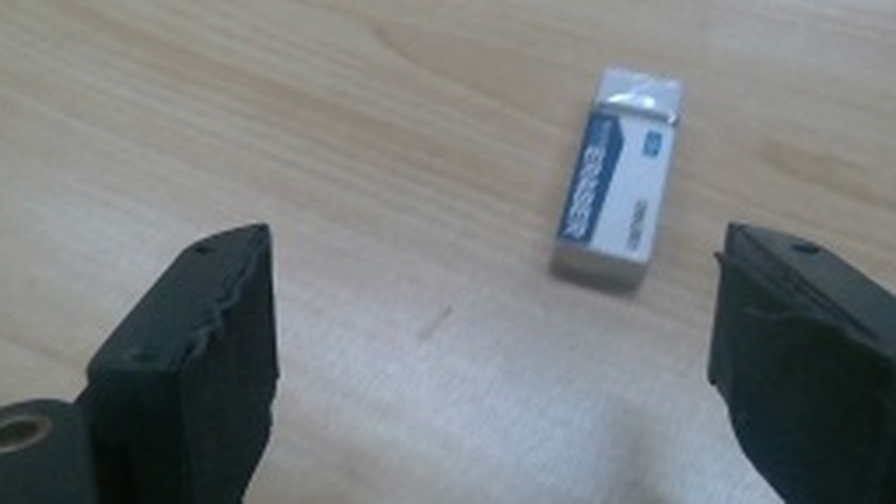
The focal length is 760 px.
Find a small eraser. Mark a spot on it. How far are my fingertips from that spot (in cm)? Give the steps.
Where the fingertips would meet: at (489, 278), depth: about 11.2 cm
Small eraser: at (614, 201), depth: about 14.3 cm
Forward = object depth - fingertip depth = 14.3 - 11.2 = 3.1 cm
Right of the fingertips: about 2.6 cm
Down from the fingertips: about -1.3 cm
Straight-line distance = sqrt(forward^2 + right^2 + down^2) = sqrt(3.1^2 + 2.6^2 + (-1.3)^2) = 4.2 cm
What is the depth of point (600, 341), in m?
0.141
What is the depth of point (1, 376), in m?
0.146
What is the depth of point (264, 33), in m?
0.183
